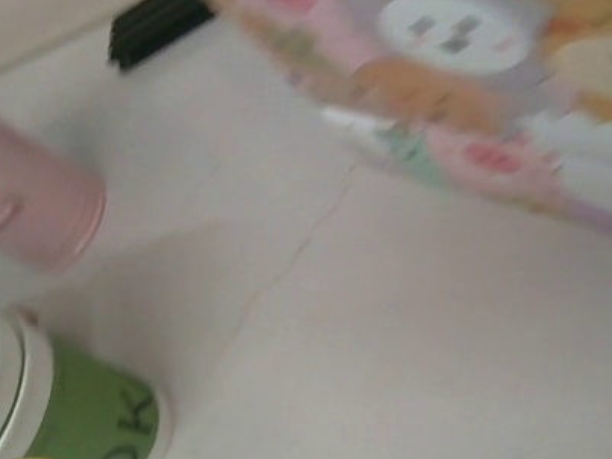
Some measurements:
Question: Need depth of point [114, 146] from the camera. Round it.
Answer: 54 cm from the camera.

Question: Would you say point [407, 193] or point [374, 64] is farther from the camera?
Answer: Probably point [407, 193].

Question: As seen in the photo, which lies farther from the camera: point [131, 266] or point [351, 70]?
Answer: Farther: point [131, 266]

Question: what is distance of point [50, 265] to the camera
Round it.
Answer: Maybe 49 cm.

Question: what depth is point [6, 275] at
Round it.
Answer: It's roughly 54 cm from the lens.

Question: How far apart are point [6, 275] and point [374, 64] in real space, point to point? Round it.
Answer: ~43 cm

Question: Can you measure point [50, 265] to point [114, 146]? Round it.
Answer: I get 12 cm.

